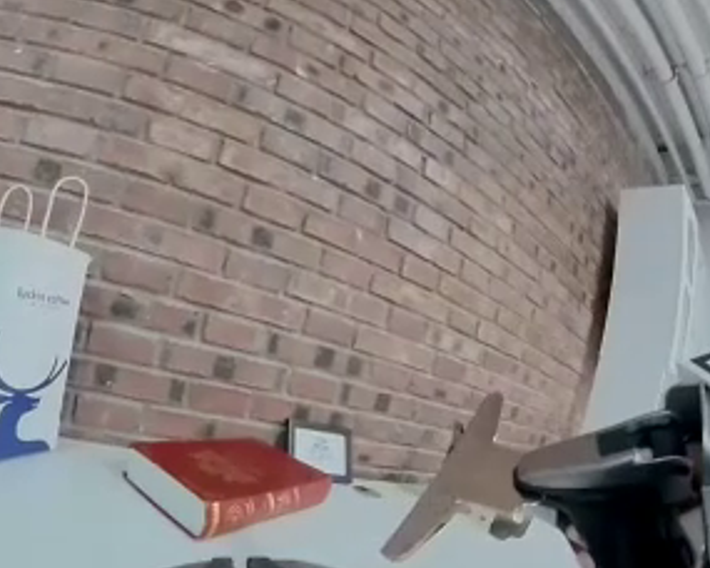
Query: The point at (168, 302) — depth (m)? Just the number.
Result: 0.539
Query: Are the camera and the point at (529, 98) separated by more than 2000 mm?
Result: Nope
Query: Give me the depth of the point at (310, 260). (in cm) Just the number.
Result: 69.5
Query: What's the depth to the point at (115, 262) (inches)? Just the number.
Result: 19.4
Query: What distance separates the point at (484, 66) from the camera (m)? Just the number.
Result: 1.057
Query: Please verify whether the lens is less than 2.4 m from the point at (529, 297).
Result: Yep
